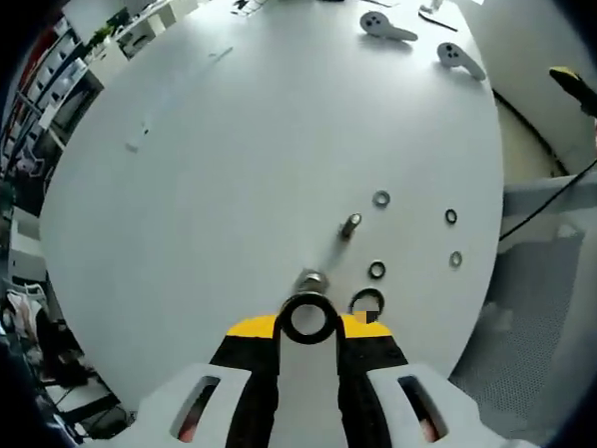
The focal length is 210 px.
**Question:** nearer the camera? the surface at (206,253) or the surface at (219,55)
**Answer:** surface at (206,253)

**Question:** please estimate depth for the surface at (400,253)
[m] Roughly is fine. Just the number.
**Answer:** 0.21

**Question:** Give me the depth of the surface at (454,275). [m] Roughly is fine. Just the number.
**Answer:** 0.20

**Question:** Distance of the surface at (304,358) from camera < 0.08 meters?
**Answer:** no

**Question:** Say the depth of the surface at (173,319). [m] Roughly is fine. Just the number.
**Answer:** 0.21

**Question:** Range to the surface at (185,302) (m)? Roughly is fine. Just the number.
**Answer:** 0.22

